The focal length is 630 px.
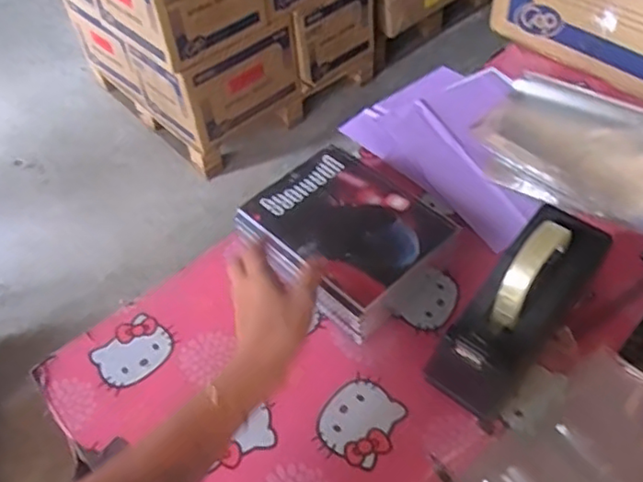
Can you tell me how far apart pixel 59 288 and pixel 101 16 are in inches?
36.94

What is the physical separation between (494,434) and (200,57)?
5.321 ft

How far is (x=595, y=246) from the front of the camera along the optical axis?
616 mm

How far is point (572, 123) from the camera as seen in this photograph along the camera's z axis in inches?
35.15

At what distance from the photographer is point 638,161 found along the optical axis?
79.2 cm

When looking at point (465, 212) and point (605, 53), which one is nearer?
point (465, 212)

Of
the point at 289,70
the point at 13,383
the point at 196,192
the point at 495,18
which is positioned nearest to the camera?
the point at 495,18

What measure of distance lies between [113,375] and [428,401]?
0.326m

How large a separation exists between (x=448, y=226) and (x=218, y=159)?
1.651 m

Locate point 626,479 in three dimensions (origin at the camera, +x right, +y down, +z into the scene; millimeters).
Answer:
(325, 254, 670)

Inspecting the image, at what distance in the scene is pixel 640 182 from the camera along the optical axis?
77.0cm

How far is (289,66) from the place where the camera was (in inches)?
86.75

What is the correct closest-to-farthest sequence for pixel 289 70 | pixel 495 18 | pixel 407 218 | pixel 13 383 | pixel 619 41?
pixel 407 218
pixel 619 41
pixel 495 18
pixel 13 383
pixel 289 70

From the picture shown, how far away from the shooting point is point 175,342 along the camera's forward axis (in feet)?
2.244

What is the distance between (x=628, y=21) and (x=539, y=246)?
1.531 feet

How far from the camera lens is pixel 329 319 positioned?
0.690 meters

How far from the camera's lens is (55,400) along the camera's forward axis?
65.2cm

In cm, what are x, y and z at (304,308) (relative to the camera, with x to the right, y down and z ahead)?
(-1.4, 5.5, 51.0)

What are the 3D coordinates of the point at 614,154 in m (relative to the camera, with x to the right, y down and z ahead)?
(0.375, -0.110, 0.808)

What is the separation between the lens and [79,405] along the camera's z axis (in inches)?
25.33

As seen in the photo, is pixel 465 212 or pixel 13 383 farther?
pixel 13 383

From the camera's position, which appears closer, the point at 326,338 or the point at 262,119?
the point at 326,338

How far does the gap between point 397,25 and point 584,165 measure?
6.328ft
